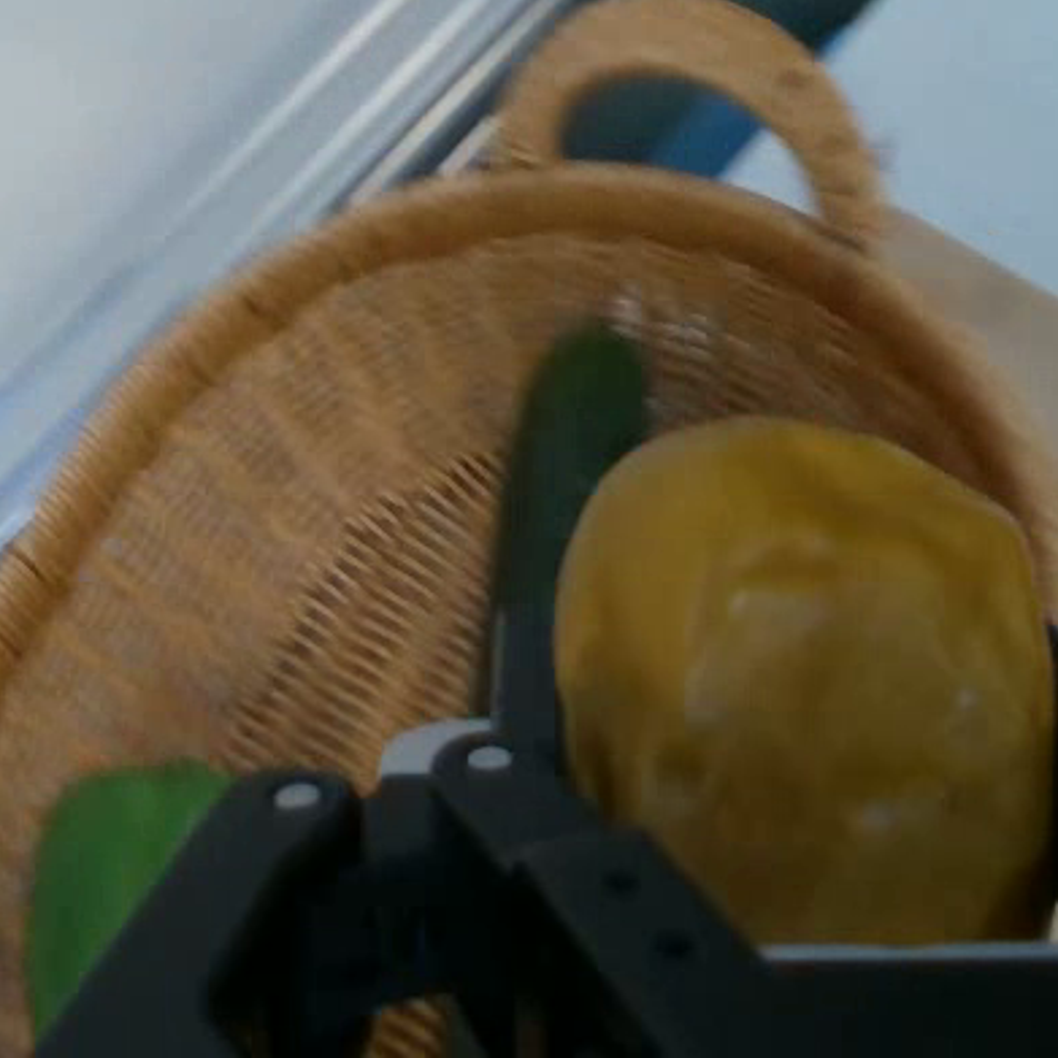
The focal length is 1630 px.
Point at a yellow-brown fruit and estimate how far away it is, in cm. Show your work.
Pixel: (810, 680)
Endpoints: (558, 680), (1051, 680)
Span in pixels = 1051 - 558 = 493 px
Actual span ≈ 4.6 cm
Depth = focal length · actual span / span in pixels = 1630 · 4.6 / 493 = 15.2 cm
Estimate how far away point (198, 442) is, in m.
0.50
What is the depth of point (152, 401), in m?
0.49
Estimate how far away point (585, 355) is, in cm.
47.7
